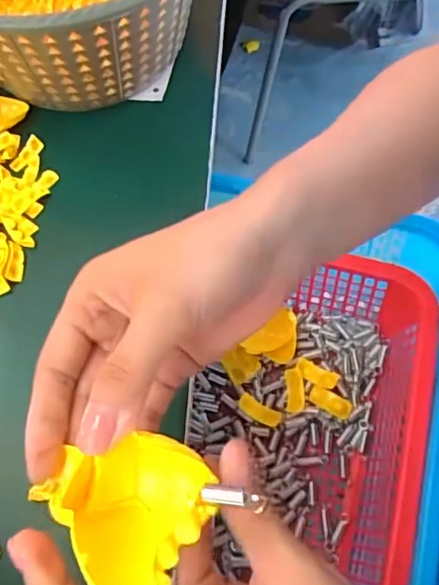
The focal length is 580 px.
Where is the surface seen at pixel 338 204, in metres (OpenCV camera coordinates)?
(0.056, -0.042, 0.271)

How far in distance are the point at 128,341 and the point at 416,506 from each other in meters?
0.243

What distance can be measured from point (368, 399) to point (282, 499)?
10.0 cm

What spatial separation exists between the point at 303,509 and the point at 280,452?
41 millimetres

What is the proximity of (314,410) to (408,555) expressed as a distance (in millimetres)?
125

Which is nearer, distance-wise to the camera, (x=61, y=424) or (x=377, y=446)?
(x=61, y=424)

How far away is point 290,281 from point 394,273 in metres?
0.209

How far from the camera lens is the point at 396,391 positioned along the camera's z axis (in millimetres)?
428

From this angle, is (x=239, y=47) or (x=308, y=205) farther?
(x=239, y=47)

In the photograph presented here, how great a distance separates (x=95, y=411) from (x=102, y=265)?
6.5 cm

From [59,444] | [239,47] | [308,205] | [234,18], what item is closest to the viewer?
[59,444]

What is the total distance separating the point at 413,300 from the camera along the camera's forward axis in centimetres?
43.0

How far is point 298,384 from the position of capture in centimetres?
47.0

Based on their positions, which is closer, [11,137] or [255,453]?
[11,137]

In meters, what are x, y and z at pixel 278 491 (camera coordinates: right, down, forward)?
(0.043, 0.144, 0.442)

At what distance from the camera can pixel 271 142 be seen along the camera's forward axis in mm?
1316

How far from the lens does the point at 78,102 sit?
412mm

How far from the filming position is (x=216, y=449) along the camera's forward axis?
458 millimetres

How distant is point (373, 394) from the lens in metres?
0.466

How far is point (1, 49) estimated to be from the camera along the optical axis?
354 mm

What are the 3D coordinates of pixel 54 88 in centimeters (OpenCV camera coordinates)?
(-11.7, -14.5, 39.2)

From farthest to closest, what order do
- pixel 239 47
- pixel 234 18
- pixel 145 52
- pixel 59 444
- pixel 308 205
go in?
pixel 239 47 → pixel 234 18 → pixel 145 52 → pixel 308 205 → pixel 59 444

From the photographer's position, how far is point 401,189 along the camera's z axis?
1.013ft
